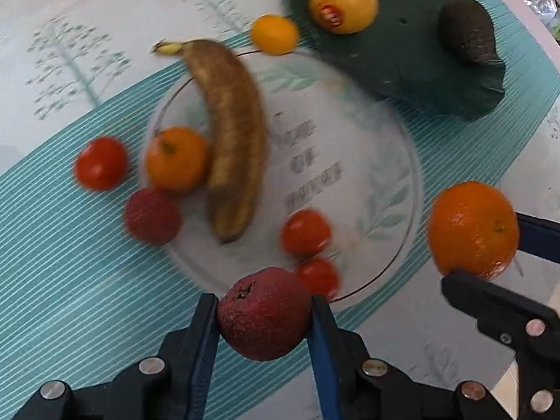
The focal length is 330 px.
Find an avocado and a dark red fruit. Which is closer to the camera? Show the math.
Avocado: at (468, 30), depth ≈ 22.9 cm
Dark red fruit: at (264, 321), depth ≈ 10.1 cm
Depths: 10.1 < 22.9
Closer: dark red fruit
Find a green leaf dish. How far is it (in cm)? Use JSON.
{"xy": [401, 70], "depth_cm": 24.9}
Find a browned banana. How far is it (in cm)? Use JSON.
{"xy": [233, 141], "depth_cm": 18.8}
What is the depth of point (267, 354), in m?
0.104
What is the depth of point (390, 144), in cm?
23.9
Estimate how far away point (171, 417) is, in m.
0.066
